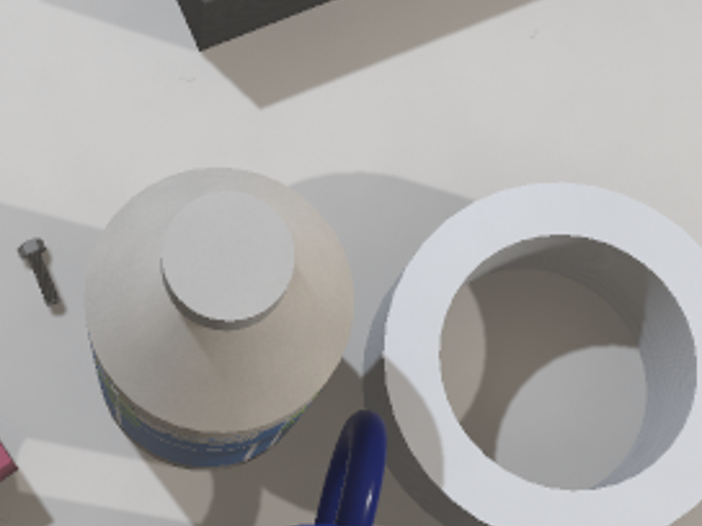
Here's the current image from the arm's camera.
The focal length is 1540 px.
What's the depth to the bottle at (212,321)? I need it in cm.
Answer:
34.6 cm
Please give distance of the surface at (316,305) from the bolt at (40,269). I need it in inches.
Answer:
5.8 in
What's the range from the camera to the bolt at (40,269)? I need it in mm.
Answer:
494 mm
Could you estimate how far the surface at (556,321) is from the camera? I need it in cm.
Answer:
51.7 cm
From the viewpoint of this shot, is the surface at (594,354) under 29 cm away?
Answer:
nope
